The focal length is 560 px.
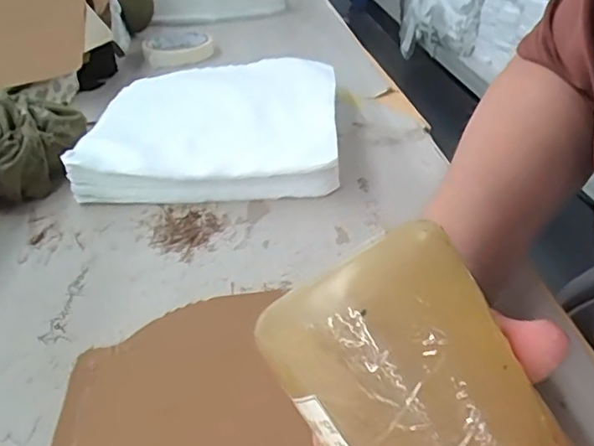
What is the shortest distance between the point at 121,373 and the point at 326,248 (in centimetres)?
15.8

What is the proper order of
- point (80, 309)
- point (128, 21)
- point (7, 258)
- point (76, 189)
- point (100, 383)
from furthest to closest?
point (128, 21)
point (76, 189)
point (7, 258)
point (80, 309)
point (100, 383)

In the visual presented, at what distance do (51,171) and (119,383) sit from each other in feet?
0.812

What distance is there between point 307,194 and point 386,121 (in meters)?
0.155

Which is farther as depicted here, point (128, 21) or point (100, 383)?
point (128, 21)

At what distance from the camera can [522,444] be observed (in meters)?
0.142

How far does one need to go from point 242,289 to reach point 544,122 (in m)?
0.203

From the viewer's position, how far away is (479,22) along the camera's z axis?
2517 mm

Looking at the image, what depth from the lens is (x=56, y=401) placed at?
0.279 m

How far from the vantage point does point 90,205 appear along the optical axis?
1.414 ft

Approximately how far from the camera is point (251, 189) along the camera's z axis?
1.391 feet

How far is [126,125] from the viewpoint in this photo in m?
0.468

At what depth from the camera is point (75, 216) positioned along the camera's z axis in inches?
16.55

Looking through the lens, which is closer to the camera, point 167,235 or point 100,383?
point 100,383

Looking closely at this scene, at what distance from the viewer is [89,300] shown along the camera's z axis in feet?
1.121

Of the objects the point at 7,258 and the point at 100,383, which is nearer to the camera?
the point at 100,383

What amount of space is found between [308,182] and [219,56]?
423 millimetres

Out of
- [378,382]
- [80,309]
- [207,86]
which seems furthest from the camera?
[207,86]

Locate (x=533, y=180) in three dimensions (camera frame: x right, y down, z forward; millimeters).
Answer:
(130, -23, 313)

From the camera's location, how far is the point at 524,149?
1.037 feet

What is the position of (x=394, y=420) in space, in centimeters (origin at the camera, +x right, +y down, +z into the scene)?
(2.4, 4.9, 14.1)

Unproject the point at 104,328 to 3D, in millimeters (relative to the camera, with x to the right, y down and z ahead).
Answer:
(-112, 61, 321)

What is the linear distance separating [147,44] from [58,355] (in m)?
0.510
